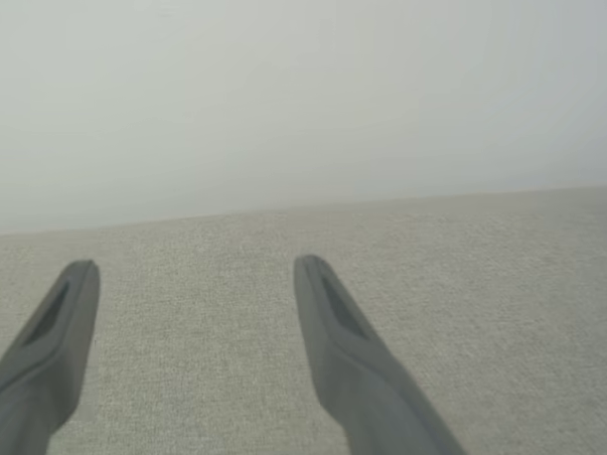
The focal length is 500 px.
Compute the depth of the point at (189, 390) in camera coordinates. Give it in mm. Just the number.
253
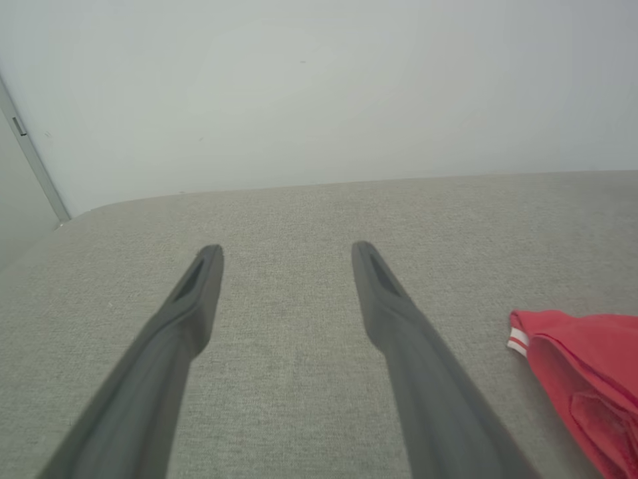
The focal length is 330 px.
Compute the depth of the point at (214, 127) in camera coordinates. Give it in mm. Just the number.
624
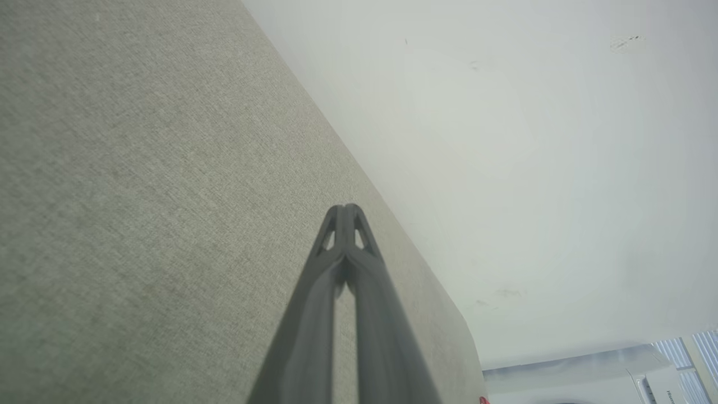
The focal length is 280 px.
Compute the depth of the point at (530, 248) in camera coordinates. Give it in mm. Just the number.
773
